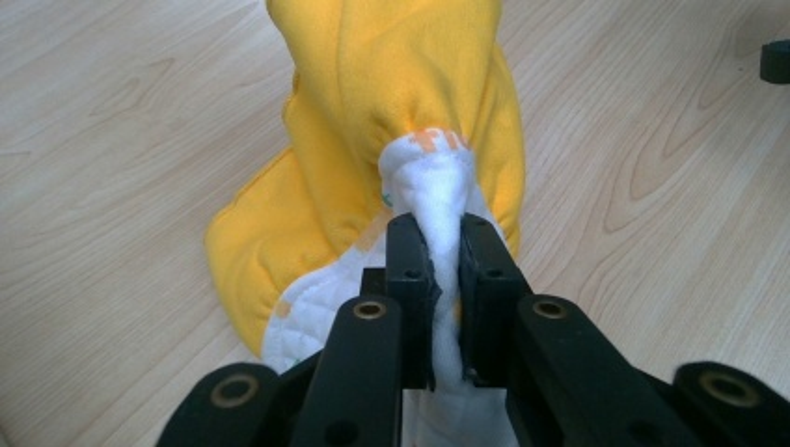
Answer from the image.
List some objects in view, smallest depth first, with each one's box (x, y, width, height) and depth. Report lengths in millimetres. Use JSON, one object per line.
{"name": "black plastic part", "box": [511, 296, 190, 151], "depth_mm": 63}
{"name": "black plastic part", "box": [673, 361, 117, 86], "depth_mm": 65}
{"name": "black plastic part", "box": [291, 296, 111, 151], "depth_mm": 65}
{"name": "black plastic part", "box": [158, 363, 127, 84], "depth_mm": 66}
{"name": "black plastic part", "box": [458, 214, 73, 173], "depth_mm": 93}
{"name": "black plastic part", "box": [386, 214, 56, 175], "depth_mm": 94}

